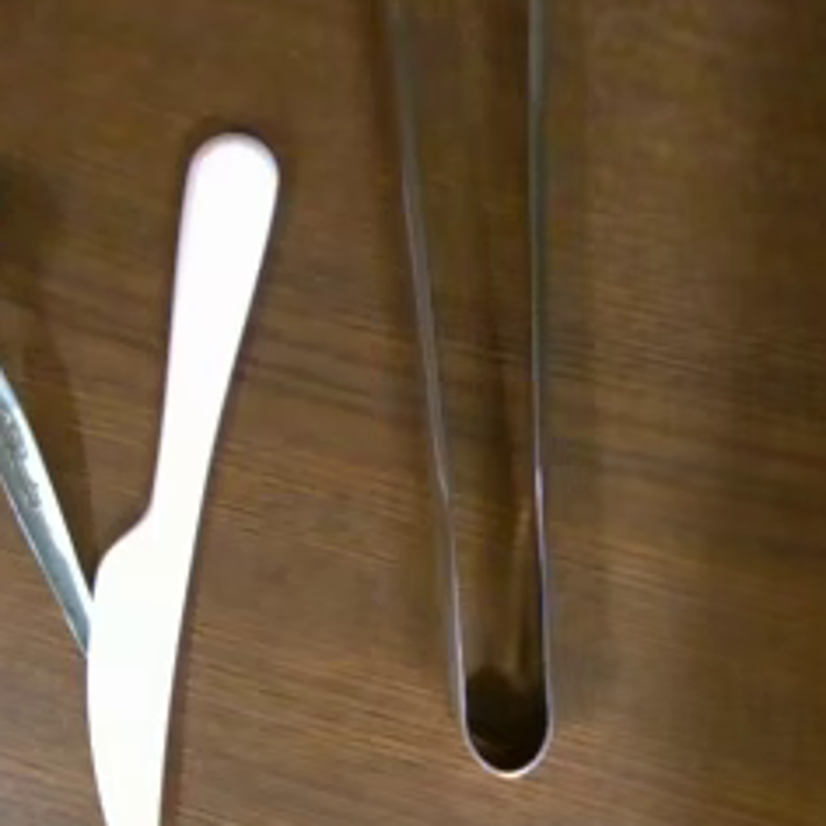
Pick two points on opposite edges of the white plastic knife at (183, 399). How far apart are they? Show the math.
Real size ≈ 17.1 cm
Opposite edges: (105, 823), (232, 135)
Size in the image = sqrt((232 - 105)^2 + (823 - 135)^2) = 700 px
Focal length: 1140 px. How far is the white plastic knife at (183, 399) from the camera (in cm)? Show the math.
Distance = focal length * real size / size in the image = 1140 * 17.1 / 700 = 27.8 cm
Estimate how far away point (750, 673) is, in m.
0.27
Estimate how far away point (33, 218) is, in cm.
28.4
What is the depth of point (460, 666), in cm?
27.3
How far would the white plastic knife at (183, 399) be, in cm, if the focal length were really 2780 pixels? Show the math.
Distance = focal length * real size / size in the image = 2780 * 17.1 / 700 = 67.9 cm
